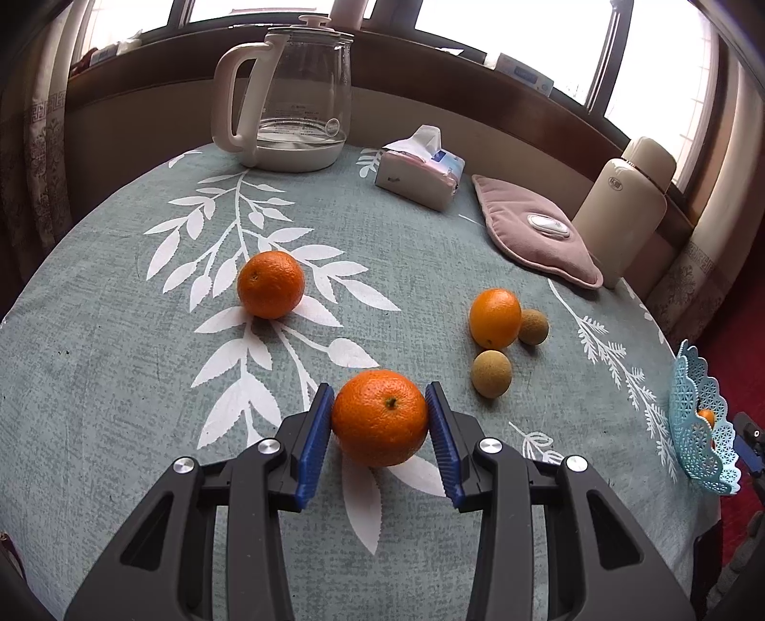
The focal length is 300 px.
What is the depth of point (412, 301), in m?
0.21
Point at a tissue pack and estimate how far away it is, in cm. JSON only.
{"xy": [415, 169], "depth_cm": 30.4}
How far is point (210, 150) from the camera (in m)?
0.31
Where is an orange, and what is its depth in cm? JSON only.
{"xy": [381, 410], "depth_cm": 10.0}
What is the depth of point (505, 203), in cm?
34.2
